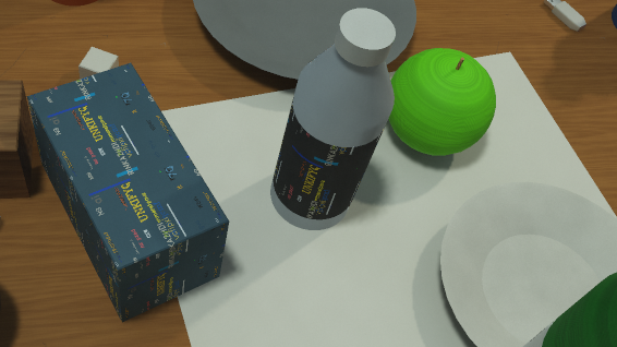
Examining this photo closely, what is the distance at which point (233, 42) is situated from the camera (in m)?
0.563

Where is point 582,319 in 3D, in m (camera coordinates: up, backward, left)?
(-0.056, -0.284, -0.106)

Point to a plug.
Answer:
(565, 13)

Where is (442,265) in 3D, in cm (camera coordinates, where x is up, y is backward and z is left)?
(-6.1, -48.2, -8.8)

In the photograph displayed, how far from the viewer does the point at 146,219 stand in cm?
40.0

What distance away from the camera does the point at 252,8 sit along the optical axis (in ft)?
1.989

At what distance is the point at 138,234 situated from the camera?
394 mm

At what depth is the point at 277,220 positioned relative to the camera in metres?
0.501

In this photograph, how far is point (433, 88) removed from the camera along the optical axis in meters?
0.504

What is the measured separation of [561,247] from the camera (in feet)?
1.730

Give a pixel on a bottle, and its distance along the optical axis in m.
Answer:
(335,122), 0.406 m

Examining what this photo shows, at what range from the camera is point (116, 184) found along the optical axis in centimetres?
40.9
